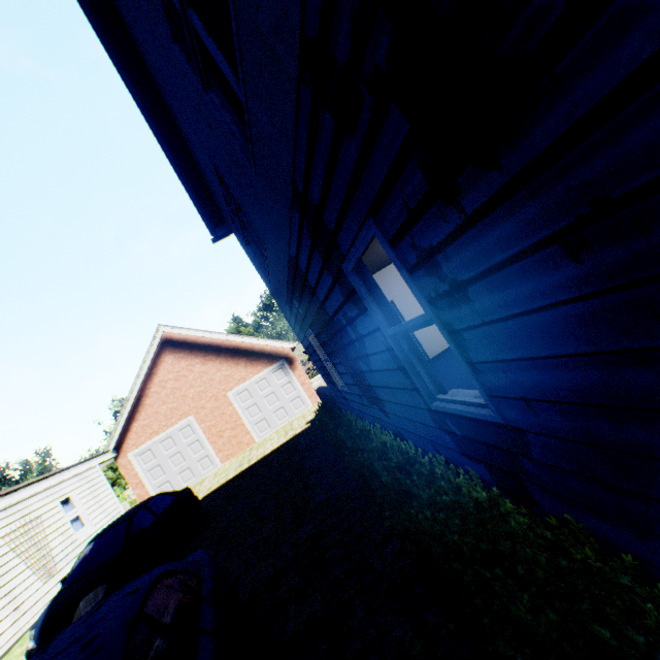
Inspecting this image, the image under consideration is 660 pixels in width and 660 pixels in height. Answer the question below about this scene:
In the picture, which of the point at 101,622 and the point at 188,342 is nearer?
the point at 101,622

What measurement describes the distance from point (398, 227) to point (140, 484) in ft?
63.0

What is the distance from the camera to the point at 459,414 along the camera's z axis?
2617 mm

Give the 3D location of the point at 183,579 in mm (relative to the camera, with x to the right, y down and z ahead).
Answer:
(-1452, 2460, 3260)

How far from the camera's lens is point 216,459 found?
55.7ft

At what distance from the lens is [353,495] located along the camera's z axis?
5.96m

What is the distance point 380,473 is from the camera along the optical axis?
4.70 meters

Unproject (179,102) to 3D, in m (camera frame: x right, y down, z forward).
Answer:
(-2.78, -4.21, 6.11)

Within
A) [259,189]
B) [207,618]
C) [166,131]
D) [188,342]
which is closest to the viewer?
[207,618]

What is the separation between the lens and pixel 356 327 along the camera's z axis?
12.8ft

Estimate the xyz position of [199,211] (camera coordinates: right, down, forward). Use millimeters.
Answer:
(-3854, -3489, 9750)

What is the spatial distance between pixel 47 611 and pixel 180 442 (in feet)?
33.9

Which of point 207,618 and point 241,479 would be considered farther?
point 241,479

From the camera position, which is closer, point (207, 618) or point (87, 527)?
point (207, 618)

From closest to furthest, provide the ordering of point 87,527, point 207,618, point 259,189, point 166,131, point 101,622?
point 101,622, point 207,618, point 259,189, point 166,131, point 87,527

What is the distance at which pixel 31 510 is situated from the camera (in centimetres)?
1042

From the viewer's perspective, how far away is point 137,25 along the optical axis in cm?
567

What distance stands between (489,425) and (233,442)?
667 inches

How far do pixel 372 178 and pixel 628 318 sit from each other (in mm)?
1404

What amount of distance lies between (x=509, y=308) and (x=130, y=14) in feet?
26.5

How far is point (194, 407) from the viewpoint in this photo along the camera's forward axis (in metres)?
17.2

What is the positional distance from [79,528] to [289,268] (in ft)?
44.6

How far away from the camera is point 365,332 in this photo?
369cm
